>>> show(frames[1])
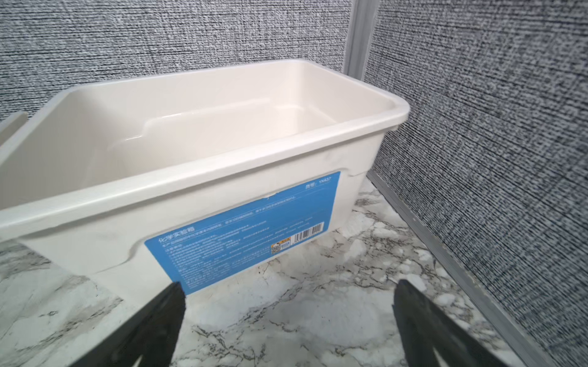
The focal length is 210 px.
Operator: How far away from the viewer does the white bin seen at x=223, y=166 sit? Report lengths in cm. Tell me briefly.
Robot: Roughly 12.8 cm.
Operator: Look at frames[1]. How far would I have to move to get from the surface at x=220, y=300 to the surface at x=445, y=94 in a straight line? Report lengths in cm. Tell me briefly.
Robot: Best guess: 39.1 cm.
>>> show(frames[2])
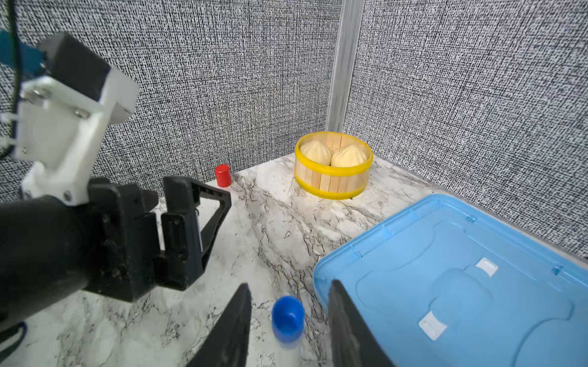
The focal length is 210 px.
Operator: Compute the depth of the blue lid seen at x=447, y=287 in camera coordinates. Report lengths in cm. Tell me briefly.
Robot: 28.2 cm from the camera.
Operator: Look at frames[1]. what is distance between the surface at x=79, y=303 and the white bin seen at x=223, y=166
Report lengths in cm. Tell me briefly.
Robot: The distance is about 25.7 cm.
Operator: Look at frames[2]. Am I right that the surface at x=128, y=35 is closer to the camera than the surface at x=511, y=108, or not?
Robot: yes
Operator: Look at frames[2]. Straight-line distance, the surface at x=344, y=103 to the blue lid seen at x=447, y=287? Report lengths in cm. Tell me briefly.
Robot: roughly 50.6 cm
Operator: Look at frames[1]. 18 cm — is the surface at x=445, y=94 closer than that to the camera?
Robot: no
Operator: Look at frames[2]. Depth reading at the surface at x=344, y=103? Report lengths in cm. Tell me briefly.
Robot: Looks like 63.6 cm.
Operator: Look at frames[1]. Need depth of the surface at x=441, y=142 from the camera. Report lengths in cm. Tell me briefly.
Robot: The depth is 32.1 cm.
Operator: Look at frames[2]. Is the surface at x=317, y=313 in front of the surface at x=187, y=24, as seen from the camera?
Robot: yes
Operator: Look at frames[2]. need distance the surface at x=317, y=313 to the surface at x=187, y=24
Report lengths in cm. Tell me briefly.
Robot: approx 47.8 cm
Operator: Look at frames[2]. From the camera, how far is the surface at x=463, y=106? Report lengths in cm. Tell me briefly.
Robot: 42.9 cm from the camera.
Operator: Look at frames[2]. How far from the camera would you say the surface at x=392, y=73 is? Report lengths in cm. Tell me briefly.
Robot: Looks like 51.5 cm.
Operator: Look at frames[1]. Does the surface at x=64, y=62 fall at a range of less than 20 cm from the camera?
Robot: no
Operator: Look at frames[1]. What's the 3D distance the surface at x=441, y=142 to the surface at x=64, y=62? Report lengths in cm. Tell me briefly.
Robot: Somewhere around 64.6 cm.
